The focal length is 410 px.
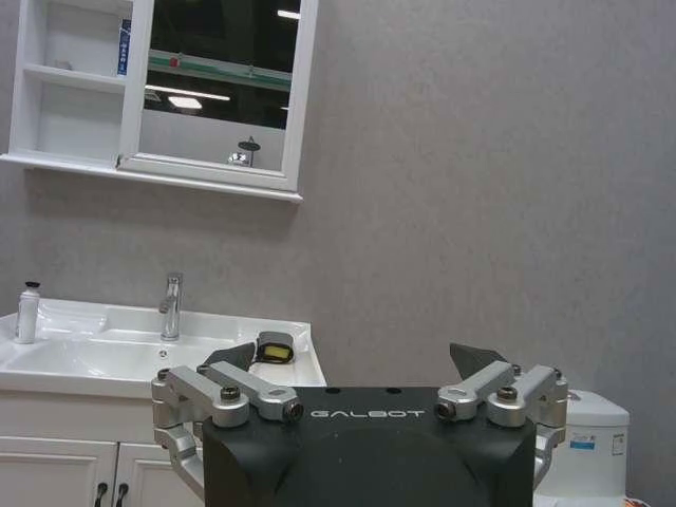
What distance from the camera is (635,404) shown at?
1.478 m

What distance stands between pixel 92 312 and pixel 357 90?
1.034 metres

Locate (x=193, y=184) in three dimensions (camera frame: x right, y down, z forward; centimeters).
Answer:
(-37.7, -19.7, 112.6)

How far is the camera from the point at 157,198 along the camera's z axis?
122.8 cm

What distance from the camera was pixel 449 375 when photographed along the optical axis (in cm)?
138.5

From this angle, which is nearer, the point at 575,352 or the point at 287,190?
the point at 287,190

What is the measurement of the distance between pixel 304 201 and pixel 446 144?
1.619ft

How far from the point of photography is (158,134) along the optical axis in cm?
114.4

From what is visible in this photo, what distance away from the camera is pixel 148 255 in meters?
1.237

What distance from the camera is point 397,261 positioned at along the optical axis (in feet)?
4.378

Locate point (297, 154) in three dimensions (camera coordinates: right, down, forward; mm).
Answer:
(-96, -286, 1159)

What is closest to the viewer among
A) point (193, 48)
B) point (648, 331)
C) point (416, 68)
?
point (193, 48)

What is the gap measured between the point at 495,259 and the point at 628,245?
500 millimetres

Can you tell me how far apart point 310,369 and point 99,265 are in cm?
71.5

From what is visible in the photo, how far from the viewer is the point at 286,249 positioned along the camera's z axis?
4.224 feet

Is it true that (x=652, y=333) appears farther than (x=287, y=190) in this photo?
Yes

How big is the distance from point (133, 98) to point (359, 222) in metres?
0.725

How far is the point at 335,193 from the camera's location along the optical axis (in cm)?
129.3

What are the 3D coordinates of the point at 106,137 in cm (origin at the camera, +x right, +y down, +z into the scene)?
(-65.8, -34.6, 119.4)

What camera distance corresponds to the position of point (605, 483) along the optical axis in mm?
1290

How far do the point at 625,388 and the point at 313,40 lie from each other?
1584 millimetres

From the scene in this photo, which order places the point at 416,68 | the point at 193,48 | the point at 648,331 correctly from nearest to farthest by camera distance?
the point at 193,48 < the point at 416,68 < the point at 648,331

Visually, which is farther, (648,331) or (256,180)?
(648,331)
